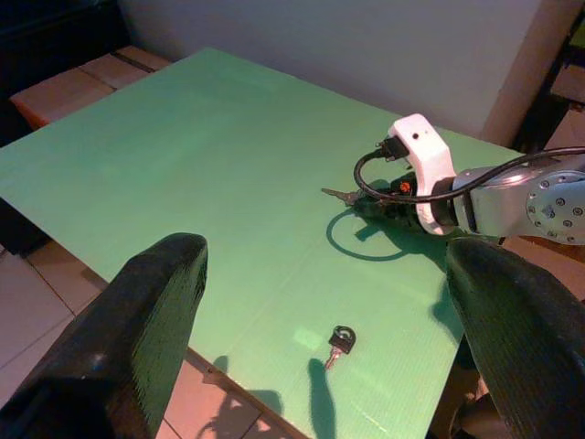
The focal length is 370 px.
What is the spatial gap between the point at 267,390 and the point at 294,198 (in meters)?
0.223

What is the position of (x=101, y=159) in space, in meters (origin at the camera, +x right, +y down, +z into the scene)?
(-0.260, -0.084, 0.493)

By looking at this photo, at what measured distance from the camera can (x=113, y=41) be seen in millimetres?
901

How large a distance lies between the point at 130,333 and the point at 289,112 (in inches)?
21.59

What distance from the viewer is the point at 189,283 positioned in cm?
8.4

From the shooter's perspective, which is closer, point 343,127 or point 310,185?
point 310,185

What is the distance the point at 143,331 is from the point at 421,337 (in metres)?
0.325

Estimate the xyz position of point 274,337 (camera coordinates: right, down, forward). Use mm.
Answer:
(-20, 105, 339)

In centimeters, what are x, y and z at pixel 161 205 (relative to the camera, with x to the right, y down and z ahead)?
(-16.1, -2.0, 44.2)

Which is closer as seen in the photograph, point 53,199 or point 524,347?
point 524,347

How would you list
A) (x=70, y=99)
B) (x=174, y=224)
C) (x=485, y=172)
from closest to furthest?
1. (x=485, y=172)
2. (x=174, y=224)
3. (x=70, y=99)

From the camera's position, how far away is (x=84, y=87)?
31.99 inches

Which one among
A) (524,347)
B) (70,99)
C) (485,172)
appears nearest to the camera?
(524,347)

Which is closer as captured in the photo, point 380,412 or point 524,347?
point 524,347

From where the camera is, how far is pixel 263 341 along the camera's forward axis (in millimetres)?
336

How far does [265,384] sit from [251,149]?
0.312 m

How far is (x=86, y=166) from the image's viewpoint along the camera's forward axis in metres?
0.483

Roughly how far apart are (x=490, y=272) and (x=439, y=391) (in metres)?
0.276

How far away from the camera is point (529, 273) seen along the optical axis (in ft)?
0.244

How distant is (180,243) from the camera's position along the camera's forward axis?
86 millimetres

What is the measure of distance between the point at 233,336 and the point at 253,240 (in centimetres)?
11.0

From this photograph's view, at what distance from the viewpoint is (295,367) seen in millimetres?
322

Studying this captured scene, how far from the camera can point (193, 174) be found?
0.479 metres
